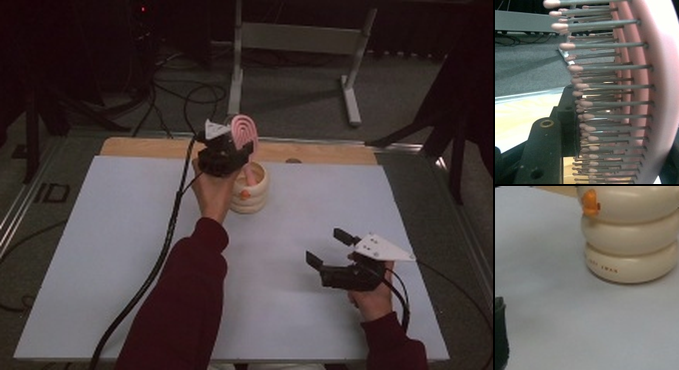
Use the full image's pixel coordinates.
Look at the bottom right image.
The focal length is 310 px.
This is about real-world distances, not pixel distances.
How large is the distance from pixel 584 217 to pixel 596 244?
0.030 metres

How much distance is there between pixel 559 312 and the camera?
28.1cm

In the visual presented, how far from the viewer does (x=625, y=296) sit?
0.964 ft

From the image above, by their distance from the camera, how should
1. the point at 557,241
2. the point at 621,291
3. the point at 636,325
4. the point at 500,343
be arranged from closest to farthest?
1. the point at 500,343
2. the point at 636,325
3. the point at 621,291
4. the point at 557,241

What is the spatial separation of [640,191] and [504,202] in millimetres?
369

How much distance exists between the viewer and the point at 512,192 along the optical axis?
0.621 m

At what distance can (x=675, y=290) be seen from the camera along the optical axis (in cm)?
29.3

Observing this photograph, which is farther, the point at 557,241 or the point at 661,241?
the point at 557,241

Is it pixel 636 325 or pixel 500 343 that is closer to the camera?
pixel 500 343

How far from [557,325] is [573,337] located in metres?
0.022

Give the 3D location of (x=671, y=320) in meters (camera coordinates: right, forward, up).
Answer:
(0.073, 0.258, -0.036)

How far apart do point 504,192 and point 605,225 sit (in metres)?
0.408

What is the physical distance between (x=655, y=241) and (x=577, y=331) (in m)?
0.109

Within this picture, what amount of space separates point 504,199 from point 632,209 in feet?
1.260

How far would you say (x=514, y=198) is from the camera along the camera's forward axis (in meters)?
0.586

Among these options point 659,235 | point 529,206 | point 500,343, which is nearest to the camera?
point 500,343

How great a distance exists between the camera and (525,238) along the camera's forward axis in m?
0.428

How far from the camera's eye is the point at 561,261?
36.5cm

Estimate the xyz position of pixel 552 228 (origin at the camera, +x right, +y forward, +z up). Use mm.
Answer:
(-50, 448, 70)

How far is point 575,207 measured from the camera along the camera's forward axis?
1.687 feet

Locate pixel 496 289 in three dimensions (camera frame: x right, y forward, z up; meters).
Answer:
(-0.094, 0.327, -0.012)

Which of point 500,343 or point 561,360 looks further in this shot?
point 561,360

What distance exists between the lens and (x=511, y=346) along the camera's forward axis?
0.251 m
